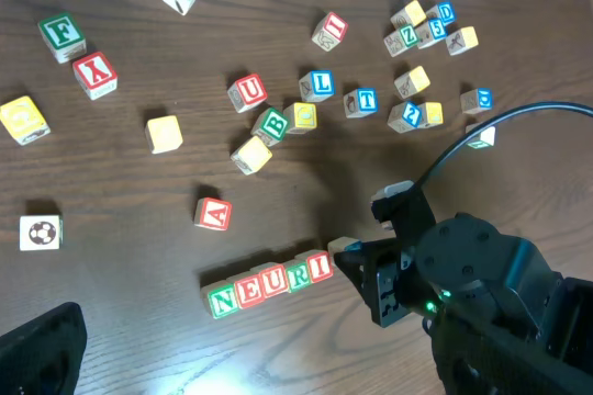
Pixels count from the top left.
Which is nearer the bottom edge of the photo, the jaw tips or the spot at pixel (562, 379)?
The spot at pixel (562, 379).
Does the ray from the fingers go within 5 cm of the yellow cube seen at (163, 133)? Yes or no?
No.
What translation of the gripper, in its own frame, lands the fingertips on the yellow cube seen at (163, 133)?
Left by 9.4 cm, then down by 2.9 cm, then forward by 28.5 cm.
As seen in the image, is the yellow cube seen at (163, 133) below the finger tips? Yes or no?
No.
